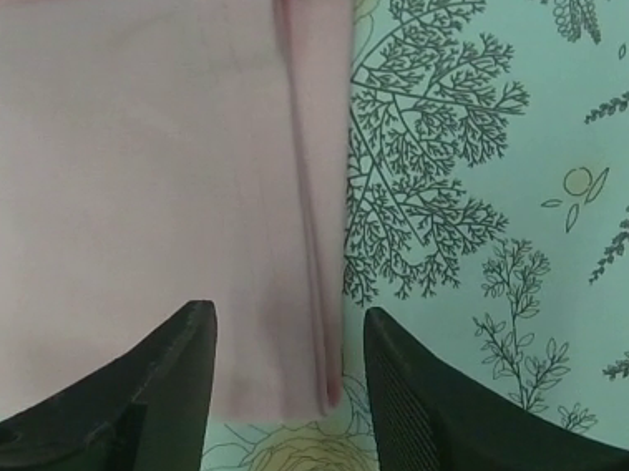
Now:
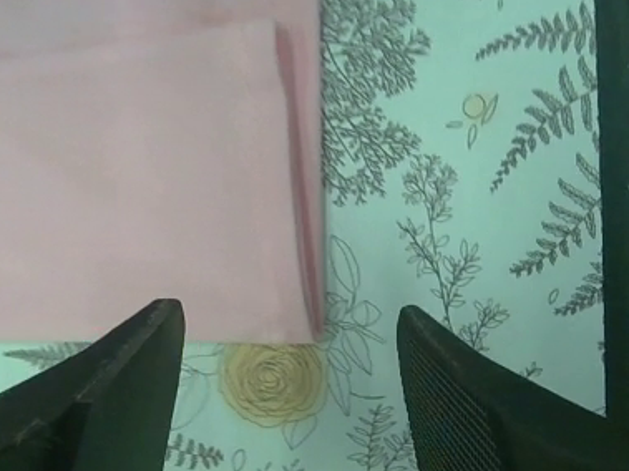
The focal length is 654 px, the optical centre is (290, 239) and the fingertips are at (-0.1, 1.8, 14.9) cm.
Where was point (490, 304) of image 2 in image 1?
[577, 409]
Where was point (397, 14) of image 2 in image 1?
[488, 60]
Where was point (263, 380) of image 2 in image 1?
out of view
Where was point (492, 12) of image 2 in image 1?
[610, 63]
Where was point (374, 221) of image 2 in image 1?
[444, 316]
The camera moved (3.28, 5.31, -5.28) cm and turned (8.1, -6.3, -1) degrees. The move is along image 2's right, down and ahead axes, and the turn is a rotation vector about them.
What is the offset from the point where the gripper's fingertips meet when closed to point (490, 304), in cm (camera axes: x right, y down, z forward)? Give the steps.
Match in image 1: (577, 409)
Lens distortion: small
With the camera's turn undone = (577, 409) rotated by (-8.1, 6.3, 1) degrees = (681, 532)
Disparity in y = 532 − 304 = 228 px
Pixels from centre = 532 − 239 = 293 px
Depth = (focal length × move down − pixels from centre × move ahead) ÷ disparity = (654 × 5.31 − 293 × (-5.28)) ÷ 228 = (3472.74 − (-1547.04)) ÷ 228 = 5019.78 ÷ 228 = 22.0 cm
Right of the camera = (x − centre x) × depth ÷ focal length = (490 − 290) × 22.0 ÷ 654 = 6.7 cm
Down from the camera = (y − centre y) × depth ÷ focal length = (304 − 239) × 22.0 ÷ 654 = 2.2 cm
Offset = (right, down, depth) − fingertips = (6.7, 2.2, 22.0) − (-0.1, 1.8, 14.9) = (6.8, 0.4, 7.1) cm
Would the fingertips close on that exact spot? no
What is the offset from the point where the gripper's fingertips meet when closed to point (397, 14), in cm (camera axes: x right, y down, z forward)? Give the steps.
Match in image 1: (488, 60)
Lens distortion: small
With the camera's turn undone = (488, 60) rotated by (-8.1, 6.3, 1) degrees = (565, 155)
Disparity in x = 565 − 397 = 168 px
Pixels from centre = 565 − 290 = 275 px
Depth = (focal length × move right − pixels from centre × move ahead) ÷ disparity = (654 × 3.28 − 275 × (-5.28)) ÷ 168 = (2145.12 − (-1452)) ÷ 168 = 3597.12 ÷ 168 = 21.4 cm
Right of the camera = (x − centre x) × depth ÷ focal length = (397 − 290) × 21.4 ÷ 654 = 3.5 cm
Down from the camera = (y − centre y) × depth ÷ focal length = (14 − 239) × 21.4 ÷ 654 = -7.4 cm
Offset = (right, down, depth) − fingertips = (3.5, -7.4, 21.4) − (-0.1, 1.8, 14.9) = (3.6, -9.2, 6.5) cm
Would the fingertips close on that exact spot? no
